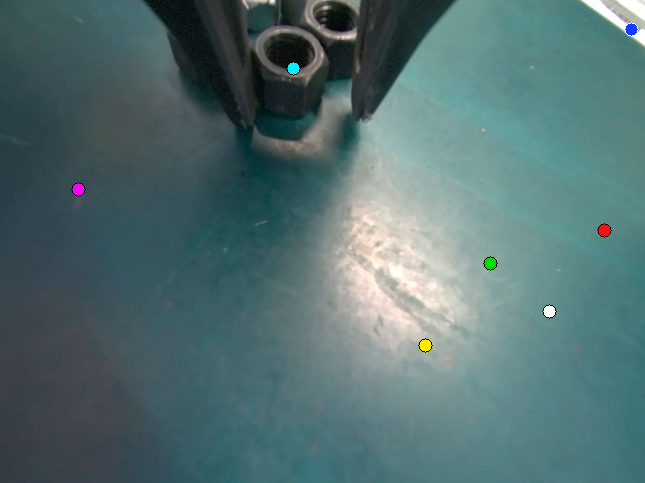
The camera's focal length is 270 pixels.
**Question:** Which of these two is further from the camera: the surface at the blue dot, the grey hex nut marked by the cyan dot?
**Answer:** The surface at the blue dot

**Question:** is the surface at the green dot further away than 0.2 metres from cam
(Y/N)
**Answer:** N

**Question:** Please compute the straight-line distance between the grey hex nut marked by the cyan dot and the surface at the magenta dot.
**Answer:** 0.071 metres

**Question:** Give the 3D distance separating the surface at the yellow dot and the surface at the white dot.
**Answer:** 0.040 metres

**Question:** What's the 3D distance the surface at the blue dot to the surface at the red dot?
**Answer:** 0.119 metres

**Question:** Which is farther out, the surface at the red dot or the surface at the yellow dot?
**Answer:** The surface at the red dot

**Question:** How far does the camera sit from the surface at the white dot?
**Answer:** 0.080 metres

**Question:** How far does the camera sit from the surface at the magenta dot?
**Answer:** 0.074 metres

